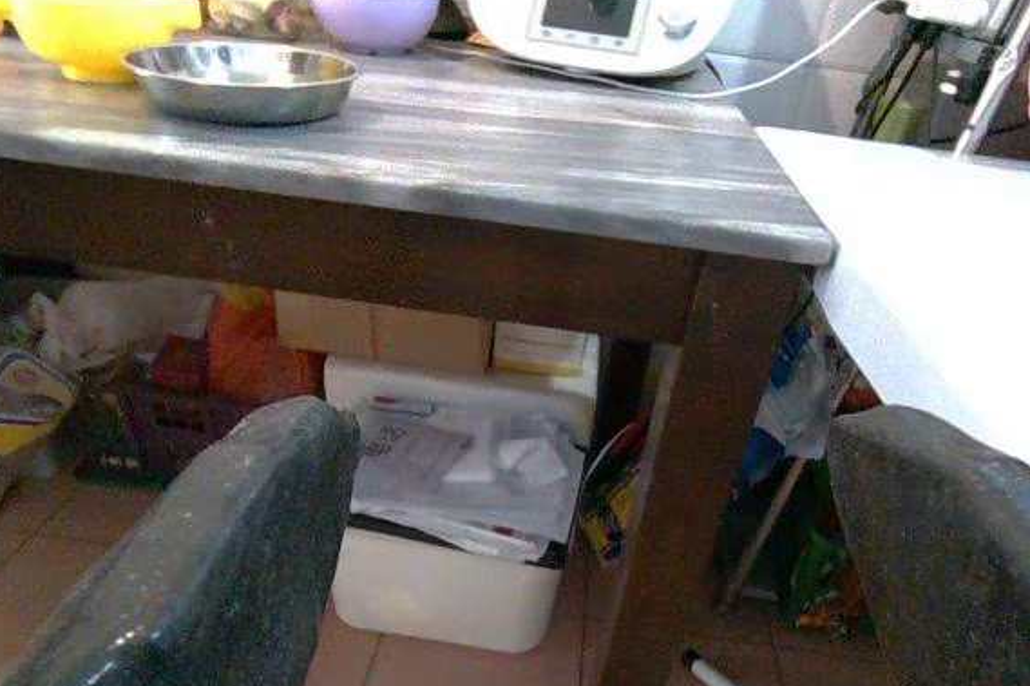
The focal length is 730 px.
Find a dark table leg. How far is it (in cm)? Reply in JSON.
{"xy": [710, 391], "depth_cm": 51.2}
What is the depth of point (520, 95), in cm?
67.9
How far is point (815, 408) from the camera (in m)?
0.838
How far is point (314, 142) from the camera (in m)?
0.465
